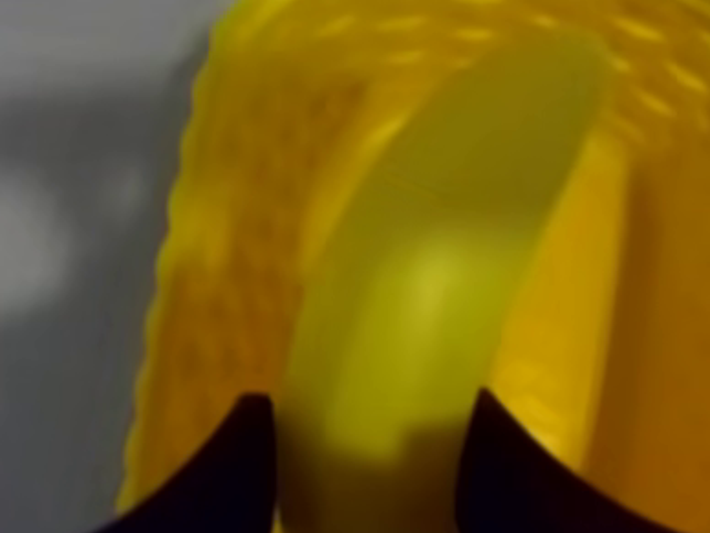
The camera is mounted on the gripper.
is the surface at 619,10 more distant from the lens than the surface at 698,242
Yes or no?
no
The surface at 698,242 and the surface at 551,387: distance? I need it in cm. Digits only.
7.6
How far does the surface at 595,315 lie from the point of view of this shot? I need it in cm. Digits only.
25.7
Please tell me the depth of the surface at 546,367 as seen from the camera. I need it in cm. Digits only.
25.6
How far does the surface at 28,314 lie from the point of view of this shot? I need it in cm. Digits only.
27.3
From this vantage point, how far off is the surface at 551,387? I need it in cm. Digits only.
25.5
